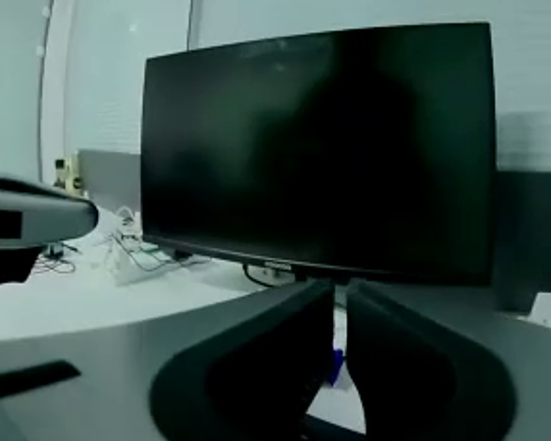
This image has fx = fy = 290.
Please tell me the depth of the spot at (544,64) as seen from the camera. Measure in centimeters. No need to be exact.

29 centimeters

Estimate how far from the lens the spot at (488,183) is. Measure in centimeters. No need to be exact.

31 centimeters

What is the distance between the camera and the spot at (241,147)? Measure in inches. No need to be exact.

18 inches

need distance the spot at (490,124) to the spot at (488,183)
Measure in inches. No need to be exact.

3 inches

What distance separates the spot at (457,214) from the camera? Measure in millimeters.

335 millimeters

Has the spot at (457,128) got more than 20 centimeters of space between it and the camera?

yes

